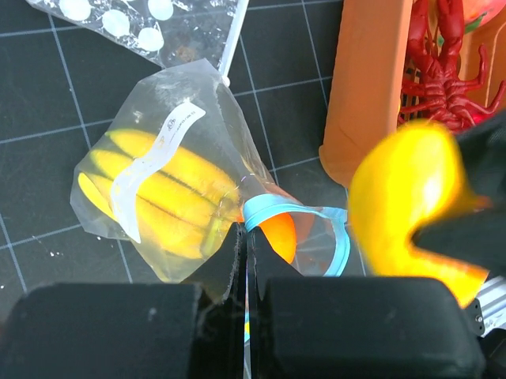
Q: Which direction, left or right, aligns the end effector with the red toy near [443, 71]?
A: right
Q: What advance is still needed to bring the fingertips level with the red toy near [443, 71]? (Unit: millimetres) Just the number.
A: 312
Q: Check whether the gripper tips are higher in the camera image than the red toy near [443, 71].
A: no
